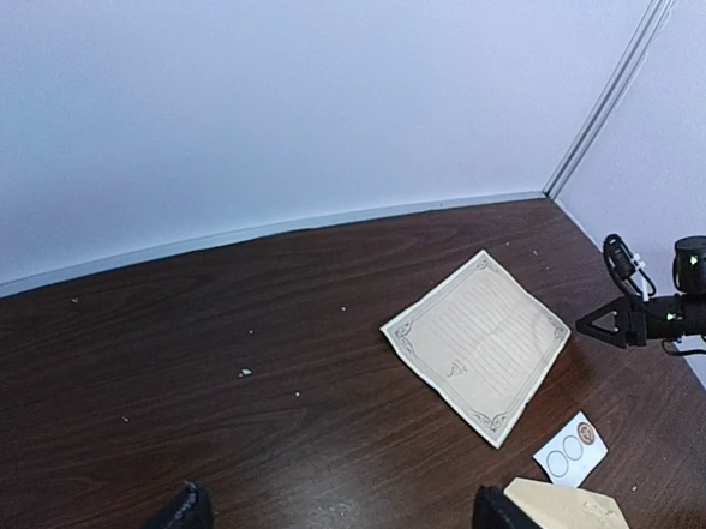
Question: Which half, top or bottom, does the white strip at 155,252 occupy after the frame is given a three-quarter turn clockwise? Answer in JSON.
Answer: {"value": "bottom"}

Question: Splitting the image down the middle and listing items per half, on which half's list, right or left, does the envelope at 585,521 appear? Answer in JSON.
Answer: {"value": "right"}

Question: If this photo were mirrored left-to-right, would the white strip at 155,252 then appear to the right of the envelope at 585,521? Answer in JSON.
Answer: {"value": "yes"}

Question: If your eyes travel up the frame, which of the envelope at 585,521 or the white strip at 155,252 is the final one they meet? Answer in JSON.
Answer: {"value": "the white strip"}

